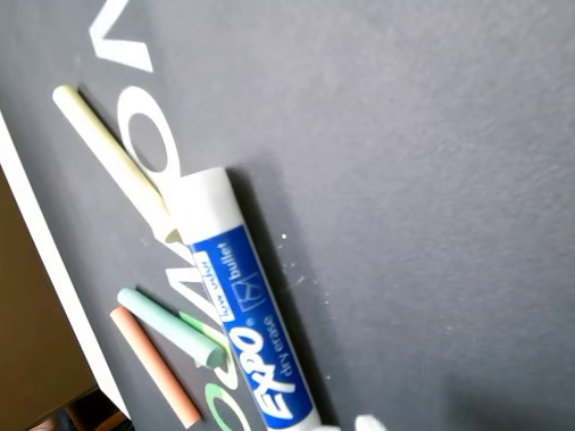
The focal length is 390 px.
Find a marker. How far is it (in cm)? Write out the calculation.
Pixel: (246, 312)
Edges: (220, 319), (273, 299)
Apparent span = √((273 - 220)² + (319 - 299)²) = 57 px
Actual span ≈ 1.6 cm
Distance = focal length × actual span / apparent span = 390 × 1.6 / 57 = 10.9 cm
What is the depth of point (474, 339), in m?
0.083
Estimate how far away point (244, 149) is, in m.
0.108
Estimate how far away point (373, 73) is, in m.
0.075
